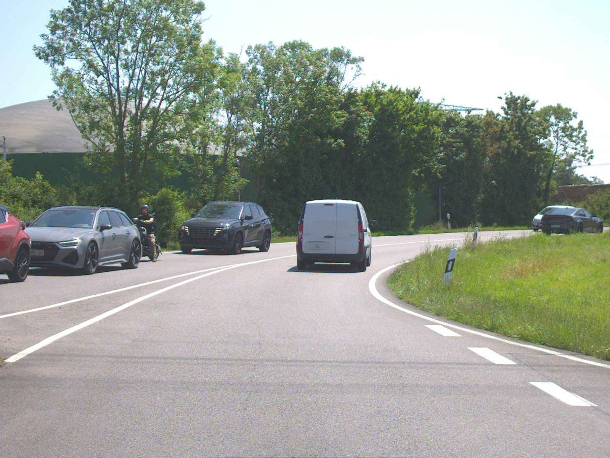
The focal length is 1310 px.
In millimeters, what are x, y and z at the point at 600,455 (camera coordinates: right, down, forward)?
(1923, 1464, 8512)

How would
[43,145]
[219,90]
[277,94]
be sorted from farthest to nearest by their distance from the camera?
[43,145]
[277,94]
[219,90]

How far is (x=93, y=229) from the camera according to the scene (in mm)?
28522

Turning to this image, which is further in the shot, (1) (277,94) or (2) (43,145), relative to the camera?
(2) (43,145)

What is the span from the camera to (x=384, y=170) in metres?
65.7

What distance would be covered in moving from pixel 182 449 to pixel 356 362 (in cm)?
535

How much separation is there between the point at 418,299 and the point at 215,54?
23.5m

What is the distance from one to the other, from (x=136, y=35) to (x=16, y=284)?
23.7 m

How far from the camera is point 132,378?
11.7 metres

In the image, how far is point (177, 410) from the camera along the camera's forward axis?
32.9 ft

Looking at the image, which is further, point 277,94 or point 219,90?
point 277,94

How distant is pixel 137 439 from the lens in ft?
29.0

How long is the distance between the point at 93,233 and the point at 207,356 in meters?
15.2

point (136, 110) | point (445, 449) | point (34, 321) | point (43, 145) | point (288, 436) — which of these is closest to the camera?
point (445, 449)

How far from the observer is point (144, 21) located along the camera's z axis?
44345mm

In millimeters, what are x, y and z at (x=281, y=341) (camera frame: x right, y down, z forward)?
(-275, 1312, 15303)

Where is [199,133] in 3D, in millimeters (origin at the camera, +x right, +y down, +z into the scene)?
(-3867, -3474, 47736)

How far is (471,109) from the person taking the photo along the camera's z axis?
7676cm

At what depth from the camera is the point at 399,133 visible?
64.2m

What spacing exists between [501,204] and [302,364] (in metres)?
67.1

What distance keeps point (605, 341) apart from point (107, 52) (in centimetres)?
3262

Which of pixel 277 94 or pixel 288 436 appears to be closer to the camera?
pixel 288 436

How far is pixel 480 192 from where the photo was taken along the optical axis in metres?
75.8
